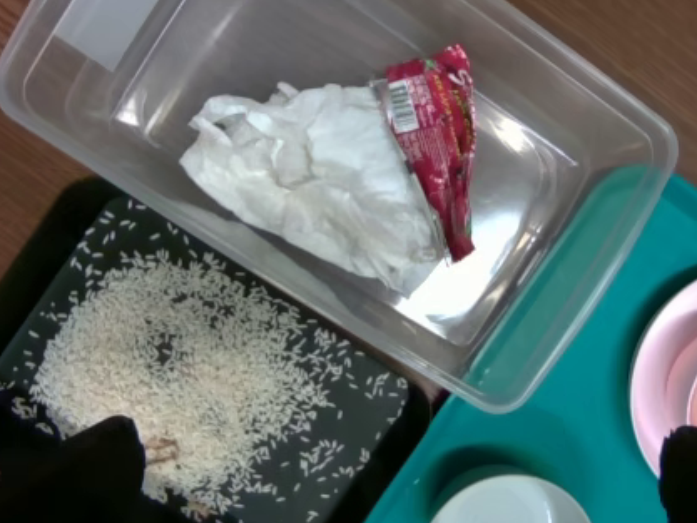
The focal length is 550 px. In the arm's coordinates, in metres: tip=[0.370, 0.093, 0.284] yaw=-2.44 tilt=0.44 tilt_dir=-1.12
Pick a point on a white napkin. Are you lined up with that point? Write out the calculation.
White napkin: at (313, 179)
Spot straight below the gripper: (356, 289)
Offset right in the picture ≈ -0.028 m
Offset up in the picture ≈ 0.072 m
Picture right, in the arm's axes = (cos(yaw), sin(yaw)) = (cos(-2.44), sin(-2.44)) = (-0.764, -0.645)
Picture up, in the arm's axes = (-sin(yaw), cos(yaw)) = (0.645, -0.764)
Move = offset right × picture right + offset up × picture up = -0.028 × (-0.764, -0.645) + 0.072 × (0.645, -0.764) = (0.068, -0.037) m
New position = tip + move = (0.370, 0.093) + (0.068, -0.037) = (0.438, 0.056) m
Length of the move = √(0.068² + (-0.037)²) = 0.077 m
Lined up (within 0.02 m)? 0.077 ≥ 0.02, so no
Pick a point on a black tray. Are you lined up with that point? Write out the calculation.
Black tray: at (27, 314)
Spot straight below the gripper: (356, 289)
Offset right in the picture ≈ -0.219 m
Offset up in the picture ≈ -0.018 m
Picture right, in the arm's axes = (cos(yaw), sin(yaw)) = (cos(-2.44), sin(-2.44)) = (-0.764, -0.645)
Picture up, in the arm's axes = (-sin(yaw), cos(yaw)) = (0.645, -0.764)
Move = offset right × picture right + offset up × picture up = -0.219 × (-0.764, -0.645) + (-0.018) × (0.645, -0.764) = (0.156, 0.155) m
New position = tip + move = (0.370, 0.093) + (0.156, 0.155) = (0.526, 0.248) m
Length of the move = √(0.156² + 0.155²) = 0.220 m
Lined up (within 0.02 m)? 0.220 ≥ 0.02, so no
